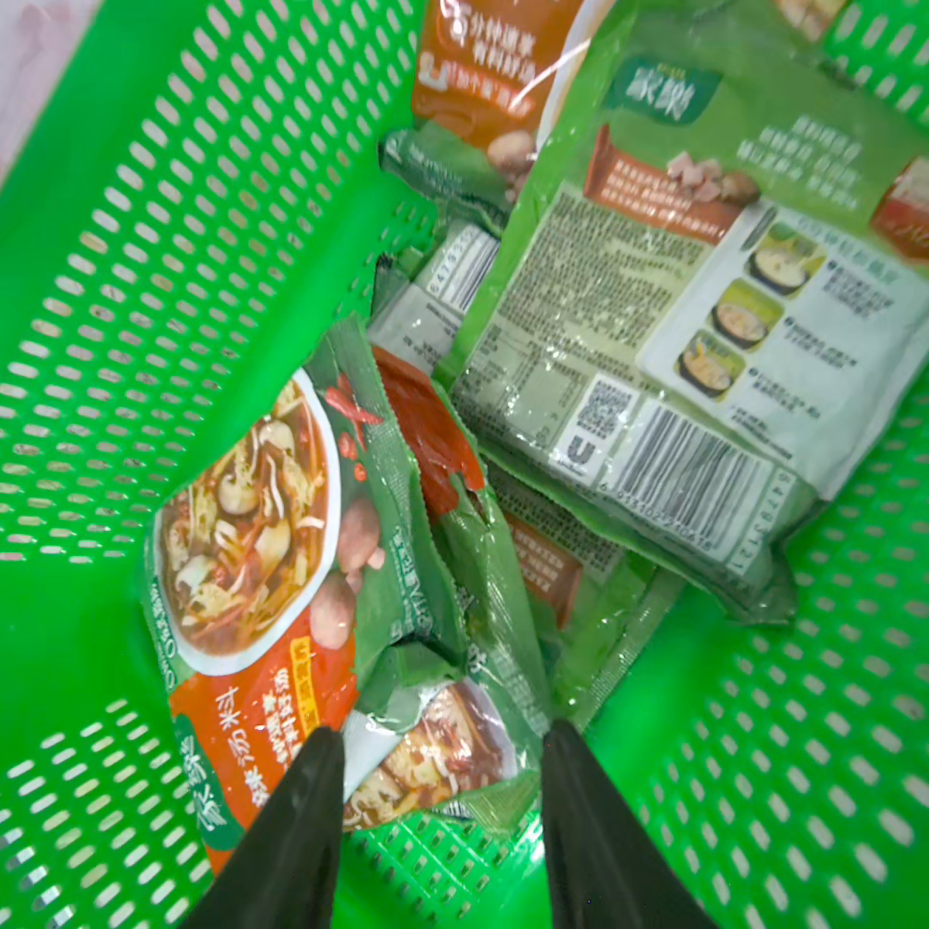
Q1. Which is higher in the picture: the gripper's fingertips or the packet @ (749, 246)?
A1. The packet @ (749, 246).

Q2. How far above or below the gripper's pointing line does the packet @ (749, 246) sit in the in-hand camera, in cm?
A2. Up: 7.1 centimetres.

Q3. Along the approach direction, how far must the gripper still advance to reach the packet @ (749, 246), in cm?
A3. 9.8 centimetres.

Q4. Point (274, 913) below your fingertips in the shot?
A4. Yes.

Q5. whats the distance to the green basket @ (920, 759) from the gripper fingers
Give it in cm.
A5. 8.6 centimetres.

